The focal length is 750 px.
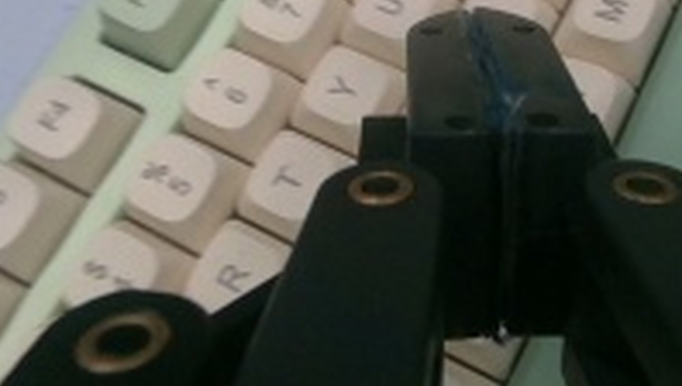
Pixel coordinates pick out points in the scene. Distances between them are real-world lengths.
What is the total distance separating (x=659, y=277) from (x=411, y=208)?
25mm

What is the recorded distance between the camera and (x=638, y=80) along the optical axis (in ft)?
0.41

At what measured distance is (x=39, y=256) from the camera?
0.14 meters

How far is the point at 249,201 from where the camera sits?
0.13m

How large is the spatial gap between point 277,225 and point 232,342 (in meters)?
0.06

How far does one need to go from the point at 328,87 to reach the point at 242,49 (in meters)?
0.02

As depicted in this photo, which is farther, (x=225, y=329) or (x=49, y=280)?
(x=49, y=280)

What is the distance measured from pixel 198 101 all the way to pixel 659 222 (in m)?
0.09

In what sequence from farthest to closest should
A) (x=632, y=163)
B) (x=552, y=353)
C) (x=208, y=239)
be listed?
(x=208, y=239) > (x=552, y=353) > (x=632, y=163)

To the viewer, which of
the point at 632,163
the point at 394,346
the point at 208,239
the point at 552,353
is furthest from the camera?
the point at 208,239

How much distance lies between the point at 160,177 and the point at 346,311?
0.08 m

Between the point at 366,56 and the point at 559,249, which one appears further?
the point at 366,56

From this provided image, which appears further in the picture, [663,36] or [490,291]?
[663,36]

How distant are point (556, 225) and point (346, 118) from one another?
57 millimetres

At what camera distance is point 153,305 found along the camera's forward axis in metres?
0.07

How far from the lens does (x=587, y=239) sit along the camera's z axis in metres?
0.08

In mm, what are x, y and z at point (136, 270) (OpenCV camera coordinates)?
(-34, 13, 132)

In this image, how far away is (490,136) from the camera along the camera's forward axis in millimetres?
84

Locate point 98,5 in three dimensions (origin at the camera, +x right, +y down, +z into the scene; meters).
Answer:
(-0.047, -0.037, 0.149)

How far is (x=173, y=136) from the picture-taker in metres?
0.14

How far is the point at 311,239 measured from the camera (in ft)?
0.24

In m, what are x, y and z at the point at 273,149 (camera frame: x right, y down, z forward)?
(-0.011, -0.008, 0.134)

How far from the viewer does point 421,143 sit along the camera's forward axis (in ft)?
0.28
